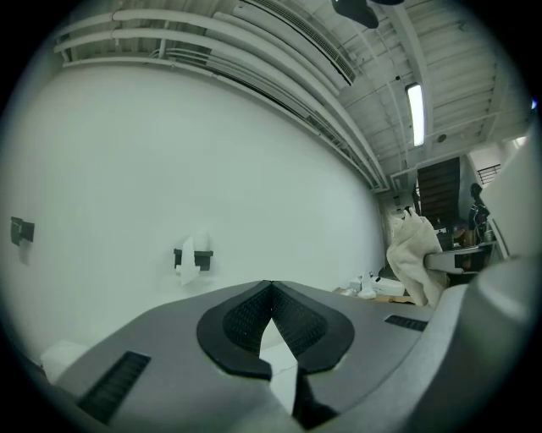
what is distance of the point at [214, 265] to the camera
Give it in inches. Answer in a sentence.
=> The depth of the point at [214, 265] is 25.5 in.
whether the wall at [169, 168] is farther from the viewer than the point at [384, 178]
=> no
Determine whether the point at [259, 150] is positioned farther from the camera than the point at [200, 221].
=> yes
What's the depth to the point at [309, 253] (inches)? Answer in a sentence.
=> The z-distance from the camera to the point at [309, 253] is 42.8 in.
